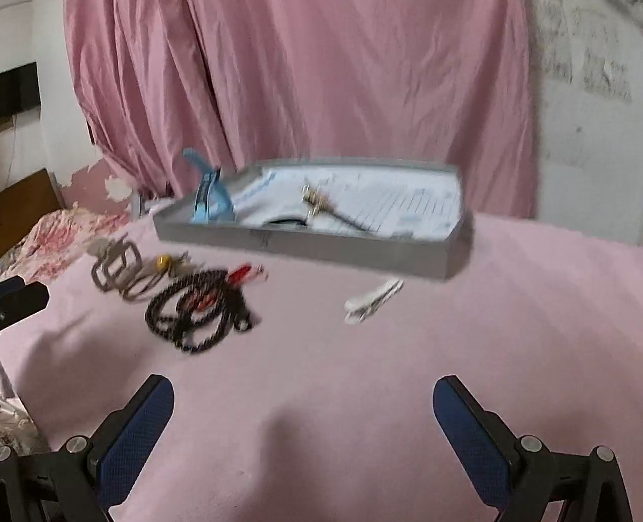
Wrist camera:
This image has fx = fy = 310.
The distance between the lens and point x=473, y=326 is 18cm.
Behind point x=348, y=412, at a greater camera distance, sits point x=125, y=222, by 118cm.
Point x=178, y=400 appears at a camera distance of 15cm.
